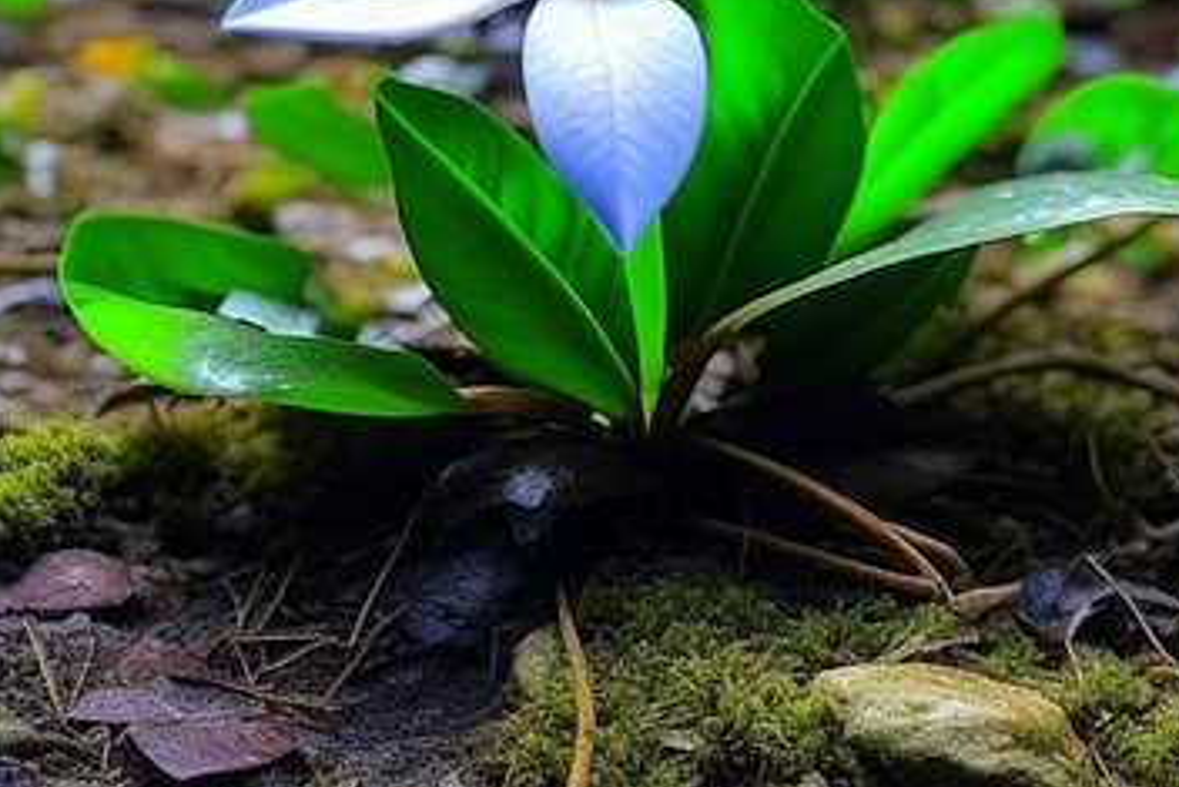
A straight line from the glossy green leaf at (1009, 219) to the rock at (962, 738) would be 50 millimetres long.
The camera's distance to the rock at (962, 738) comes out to 222 millimetres.
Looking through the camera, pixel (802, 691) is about 231 millimetres away.
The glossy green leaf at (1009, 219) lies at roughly 237 millimetres from the camera.
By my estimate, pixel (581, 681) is 231 millimetres from the camera.
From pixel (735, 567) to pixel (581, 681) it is 26 millimetres.
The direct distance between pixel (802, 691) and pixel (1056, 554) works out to 41 millimetres.
